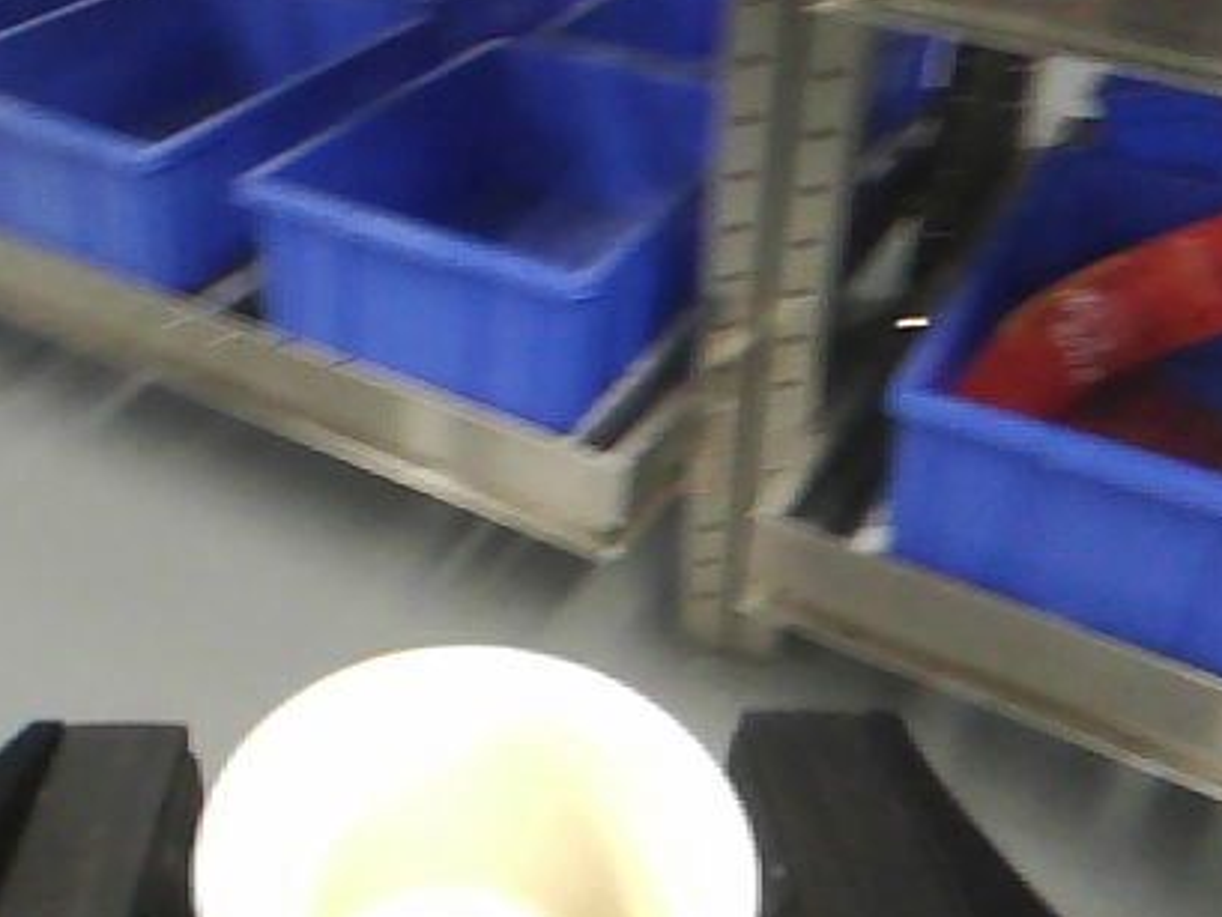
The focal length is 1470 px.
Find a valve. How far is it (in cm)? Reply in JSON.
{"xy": [410, 828], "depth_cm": 12.8}
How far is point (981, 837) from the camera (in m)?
0.120
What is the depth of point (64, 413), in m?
1.918
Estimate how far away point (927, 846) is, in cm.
10.4
